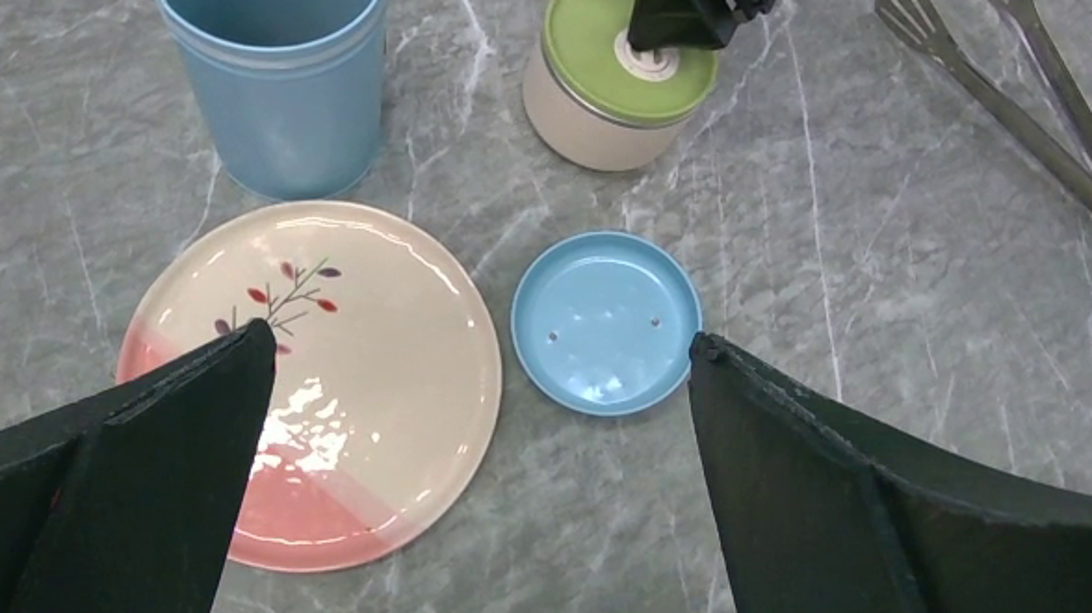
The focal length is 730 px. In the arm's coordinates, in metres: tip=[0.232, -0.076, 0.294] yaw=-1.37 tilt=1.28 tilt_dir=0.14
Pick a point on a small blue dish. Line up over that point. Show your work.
Small blue dish: pixel (608, 320)
Going straight down, the gripper lands at: (401, 479)
Error right in the image ≈ 0.120 m
Error up in the image ≈ 0.099 m
Image right, in the arm's axes = (cos(yaw), sin(yaw)) = (cos(-1.37), sin(-1.37)) = (0.199, -0.980)
Image up, in the arm's axes = (-sin(yaw), cos(yaw)) = (0.980, 0.199)
Move = error right × image right + error up × image up = 0.120 × (0.199, -0.980) + 0.099 × (0.980, 0.199) = (0.121, -0.098) m
Target = tip + move = (0.232, -0.076) + (0.121, -0.098) = (0.353, -0.174) m
Distance to move = √(0.121² + (-0.098)²) = 0.156 m
Lined up before moving (within 0.02 m)? 0.156 ≥ 0.02, so no
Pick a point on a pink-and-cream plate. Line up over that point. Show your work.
Pink-and-cream plate: pixel (389, 365)
Going straight down, the gripper lands at: (401, 479)
Error right in the image ≈ -0.012 m
Error up in the image ≈ 0.064 m
Image right, in the arm's axes = (cos(yaw), sin(yaw)) = (cos(-1.37), sin(-1.37)) = (0.199, -0.980)
Image up, in the arm's axes = (-sin(yaw), cos(yaw)) = (0.980, 0.199)
Move = error right × image right + error up × image up = -0.012 × (0.199, -0.980) + 0.064 × (0.980, 0.199) = (0.060, 0.024) m
Target = tip + move = (0.232, -0.076) + (0.060, 0.024) = (0.292, -0.052) m
Distance to move = √(0.060² + 0.024²) = 0.065 m
Lined up before moving (within 0.02 m)? 0.065 ≥ 0.02, so no
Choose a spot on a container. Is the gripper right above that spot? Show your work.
Container: pixel (608, 104)
Going straight down, the gripper lands at: (401, 479)
Error right in the image ≈ 0.105 m
Error up in the image ≈ 0.213 m
Image right, in the arm's axes = (cos(yaw), sin(yaw)) = (cos(-1.37), sin(-1.37)) = (0.199, -0.980)
Image up, in the arm's axes = (-sin(yaw), cos(yaw)) = (0.980, 0.199)
Move = error right × image right + error up × image up = 0.105 × (0.199, -0.980) + 0.213 × (0.980, 0.199) = (0.230, -0.061) m
Target = tip + move = (0.232, -0.076) + (0.230, -0.061) = (0.462, -0.137) m
Distance to move = √(0.230² + (-0.061)²) = 0.238 m
Lined up (within 0.02 m)? 0.238 ≥ 0.02, so no
